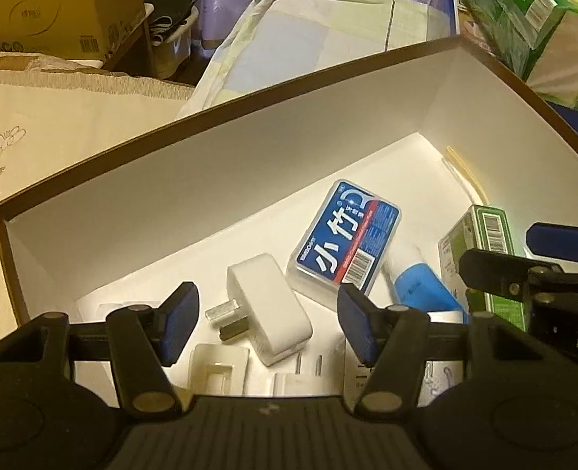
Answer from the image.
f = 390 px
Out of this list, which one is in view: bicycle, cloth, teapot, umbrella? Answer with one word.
Cloth
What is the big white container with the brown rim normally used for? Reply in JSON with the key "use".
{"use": "holding or storing things"}
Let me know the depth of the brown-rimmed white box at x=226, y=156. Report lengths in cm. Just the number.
21.4
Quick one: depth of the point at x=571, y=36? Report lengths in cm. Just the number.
21.9
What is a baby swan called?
A cygnet
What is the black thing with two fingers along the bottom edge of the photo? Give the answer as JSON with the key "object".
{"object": "gripper"}
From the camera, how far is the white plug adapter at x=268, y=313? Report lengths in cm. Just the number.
20.6
